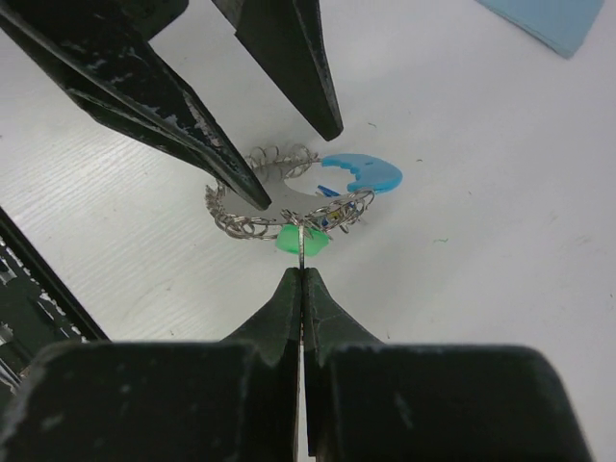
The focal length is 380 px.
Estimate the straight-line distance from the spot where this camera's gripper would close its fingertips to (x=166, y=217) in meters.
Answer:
0.21

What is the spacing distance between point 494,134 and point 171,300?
0.36 metres

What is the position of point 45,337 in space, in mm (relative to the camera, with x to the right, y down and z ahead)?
(-217, 87, 307)

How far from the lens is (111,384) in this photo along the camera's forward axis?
0.03m

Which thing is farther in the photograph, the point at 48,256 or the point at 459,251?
the point at 459,251

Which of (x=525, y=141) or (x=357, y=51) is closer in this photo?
(x=357, y=51)

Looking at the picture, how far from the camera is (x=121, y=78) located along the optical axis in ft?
0.31

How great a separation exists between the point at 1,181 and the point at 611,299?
2.060 ft

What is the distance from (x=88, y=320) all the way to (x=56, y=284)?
0.128 ft

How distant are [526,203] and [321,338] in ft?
1.32

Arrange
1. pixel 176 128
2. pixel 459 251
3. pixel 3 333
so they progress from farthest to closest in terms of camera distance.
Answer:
pixel 459 251 > pixel 3 333 > pixel 176 128

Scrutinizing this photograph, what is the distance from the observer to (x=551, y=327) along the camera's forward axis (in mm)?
420

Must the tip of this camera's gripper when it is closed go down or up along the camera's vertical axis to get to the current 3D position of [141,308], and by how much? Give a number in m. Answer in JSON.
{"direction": "down", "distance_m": 0.049}

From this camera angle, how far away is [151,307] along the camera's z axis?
0.33 metres

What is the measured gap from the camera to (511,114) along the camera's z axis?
392 mm

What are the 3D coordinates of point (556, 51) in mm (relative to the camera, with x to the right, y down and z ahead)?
(265, -193, 396)

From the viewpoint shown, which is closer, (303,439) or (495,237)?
(303,439)

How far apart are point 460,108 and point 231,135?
9.08 inches

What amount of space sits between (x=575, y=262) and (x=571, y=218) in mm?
50

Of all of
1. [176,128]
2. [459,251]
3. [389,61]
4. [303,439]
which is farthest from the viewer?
[459,251]

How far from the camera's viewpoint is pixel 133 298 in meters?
0.32

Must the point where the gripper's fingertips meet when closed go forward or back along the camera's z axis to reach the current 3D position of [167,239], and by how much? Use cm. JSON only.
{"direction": "forward", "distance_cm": 17.6}

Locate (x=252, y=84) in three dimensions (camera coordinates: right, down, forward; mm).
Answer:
(-49, -131, 333)

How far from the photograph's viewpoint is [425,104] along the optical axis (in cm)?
37.0

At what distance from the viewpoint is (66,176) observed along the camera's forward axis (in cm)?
30.5

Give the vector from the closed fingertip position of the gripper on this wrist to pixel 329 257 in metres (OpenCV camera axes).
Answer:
(0.023, 0.007, 0.208)

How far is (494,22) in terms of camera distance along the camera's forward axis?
15.00 inches
